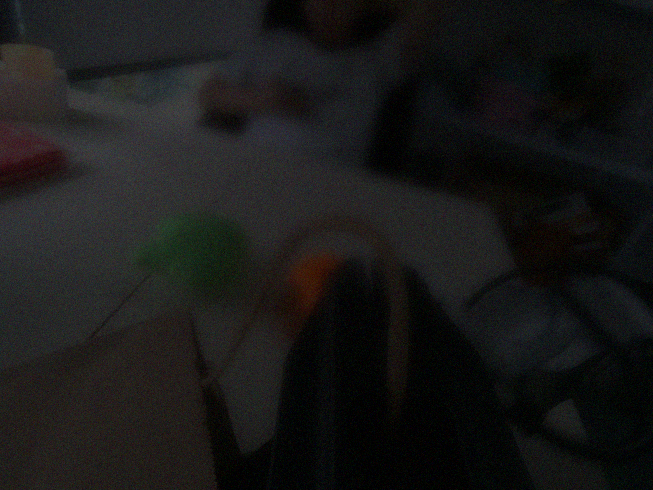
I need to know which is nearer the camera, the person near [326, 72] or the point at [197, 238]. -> The point at [197, 238]
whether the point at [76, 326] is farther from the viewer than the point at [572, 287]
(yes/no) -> Yes
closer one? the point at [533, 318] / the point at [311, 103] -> The point at [533, 318]
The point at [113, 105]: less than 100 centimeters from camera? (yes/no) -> Yes
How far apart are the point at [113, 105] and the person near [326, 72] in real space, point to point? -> About 52.3 centimeters
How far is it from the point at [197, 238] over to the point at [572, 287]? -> About 26.8 centimeters
